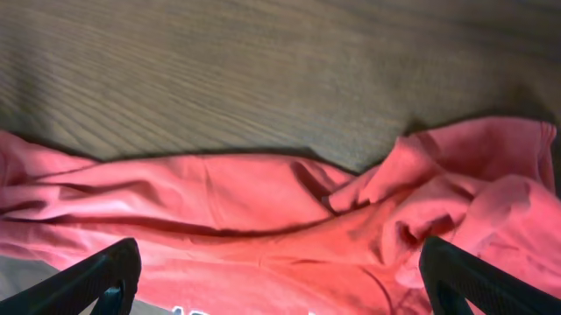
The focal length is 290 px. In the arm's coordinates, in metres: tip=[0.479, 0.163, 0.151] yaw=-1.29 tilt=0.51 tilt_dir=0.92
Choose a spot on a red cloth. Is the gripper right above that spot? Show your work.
Red cloth: at (273, 235)
Spot straight below the gripper: (333, 197)
Gap right in the picture ≈ -0.049 m
Gap up in the picture ≈ -0.036 m
Picture right, in the arm's axes = (cos(yaw), sin(yaw)) = (cos(-1.29), sin(-1.29)) = (0.277, -0.961)
Picture up, in the arm's axes = (-sin(yaw), cos(yaw)) = (0.961, 0.277)
Move = gap right × picture right + gap up × picture up = -0.049 × (0.277, -0.961) + (-0.036) × (0.961, 0.277) = (-0.048, 0.037) m
New position = tip + move = (0.479, 0.163) + (-0.048, 0.037) = (0.431, 0.200) m
Length of the move = √((-0.048)² + 0.037²) = 0.061 m
Lined up (within 0.02 m)? 0.061 ≥ 0.02, so no
